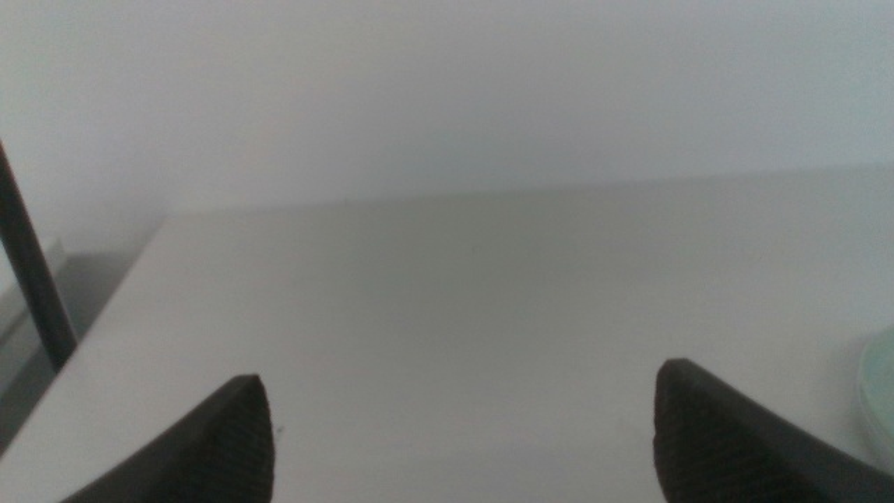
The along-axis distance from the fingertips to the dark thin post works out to 11.1 in.
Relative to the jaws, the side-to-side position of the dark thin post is 10.6 in to the left.
